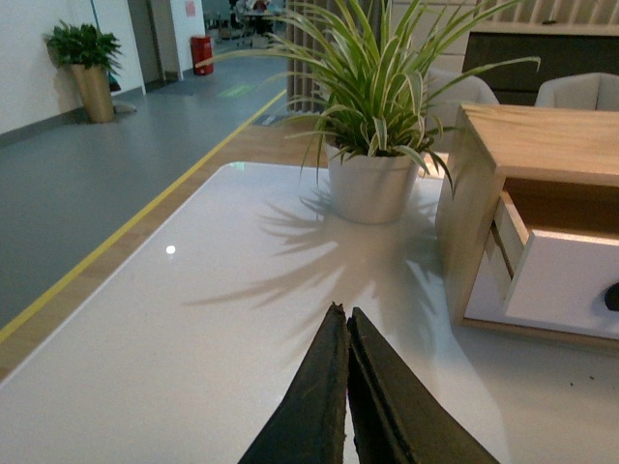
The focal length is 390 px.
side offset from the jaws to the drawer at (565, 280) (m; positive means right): 0.183
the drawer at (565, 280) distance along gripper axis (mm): 154
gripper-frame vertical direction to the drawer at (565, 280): down
